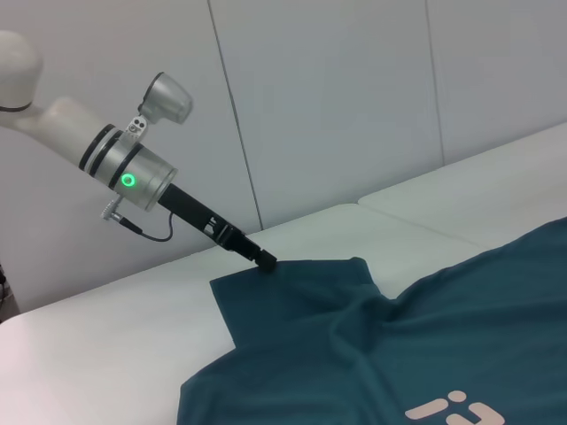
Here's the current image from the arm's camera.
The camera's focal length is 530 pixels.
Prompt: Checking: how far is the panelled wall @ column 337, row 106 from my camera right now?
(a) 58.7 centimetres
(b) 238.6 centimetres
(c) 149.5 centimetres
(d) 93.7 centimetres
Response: (d)

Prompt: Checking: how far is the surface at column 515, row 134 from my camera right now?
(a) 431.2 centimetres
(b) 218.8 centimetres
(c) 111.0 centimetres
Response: (c)

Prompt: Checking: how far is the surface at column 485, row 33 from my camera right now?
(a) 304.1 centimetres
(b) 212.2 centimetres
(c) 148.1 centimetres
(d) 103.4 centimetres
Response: (d)

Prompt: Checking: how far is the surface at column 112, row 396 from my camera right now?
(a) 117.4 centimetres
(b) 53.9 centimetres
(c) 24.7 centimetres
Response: (b)

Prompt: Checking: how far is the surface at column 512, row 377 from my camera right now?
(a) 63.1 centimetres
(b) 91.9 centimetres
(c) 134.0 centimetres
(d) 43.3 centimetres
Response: (d)

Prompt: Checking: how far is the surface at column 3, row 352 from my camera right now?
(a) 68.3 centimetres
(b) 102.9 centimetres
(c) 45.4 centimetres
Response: (a)

